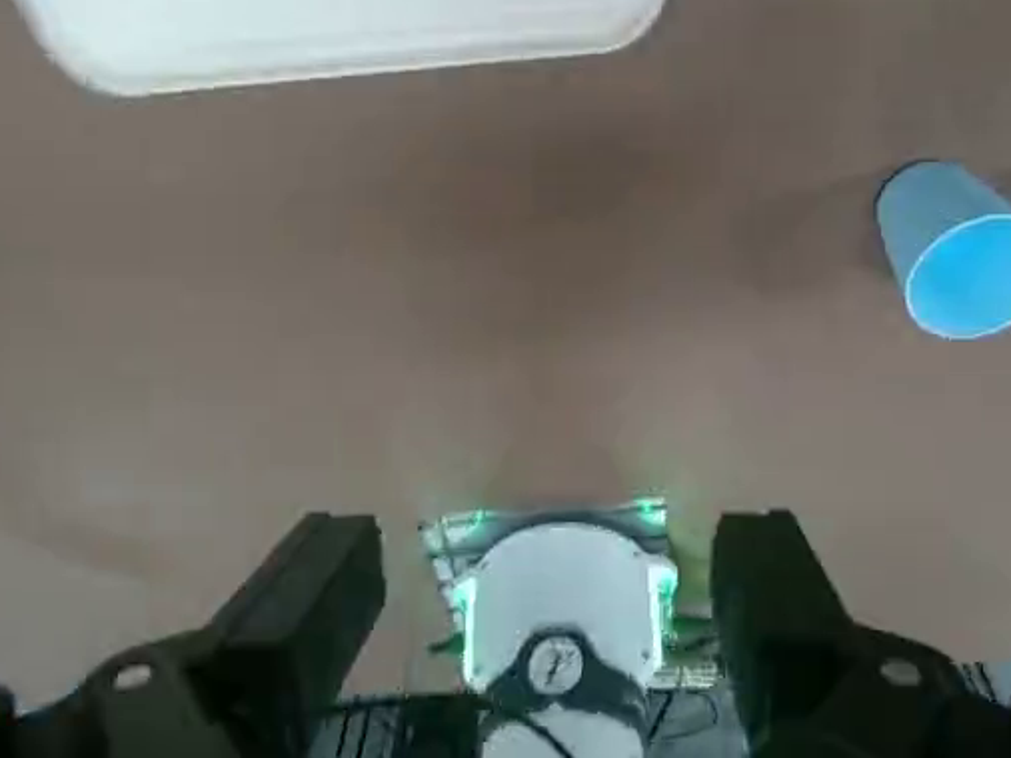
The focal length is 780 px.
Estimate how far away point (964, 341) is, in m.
0.525
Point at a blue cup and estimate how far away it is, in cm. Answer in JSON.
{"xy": [968, 251], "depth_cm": 43.7}
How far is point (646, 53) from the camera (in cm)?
40.4
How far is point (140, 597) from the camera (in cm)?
66.0
